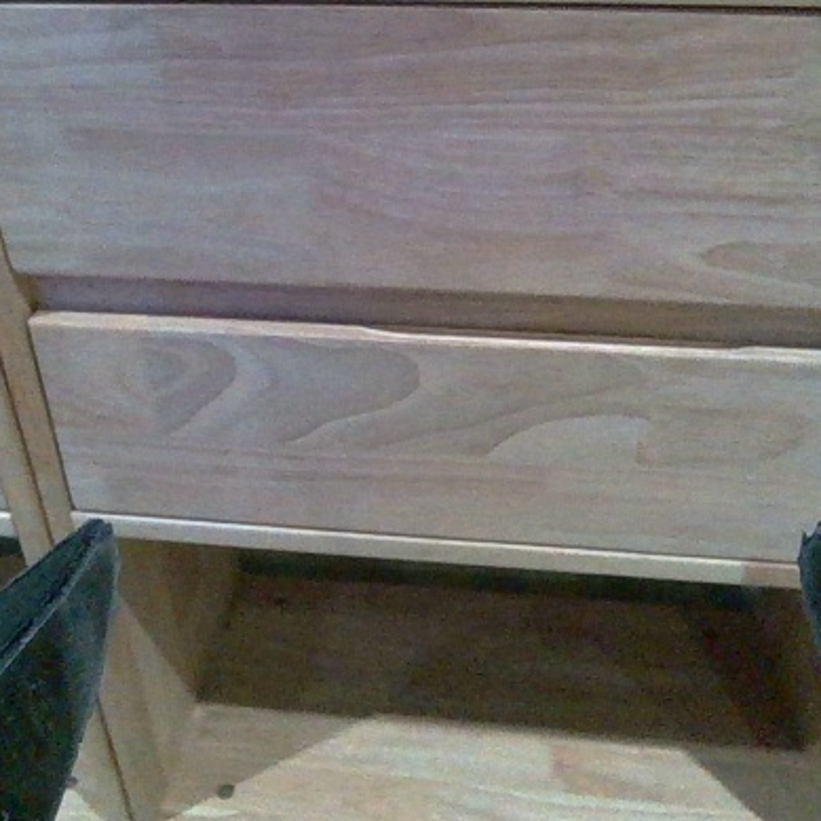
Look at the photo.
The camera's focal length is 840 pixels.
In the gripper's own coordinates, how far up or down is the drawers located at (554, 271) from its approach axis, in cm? 9.2 cm down
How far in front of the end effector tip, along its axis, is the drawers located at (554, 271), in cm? 29.1 cm
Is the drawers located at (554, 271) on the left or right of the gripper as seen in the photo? right
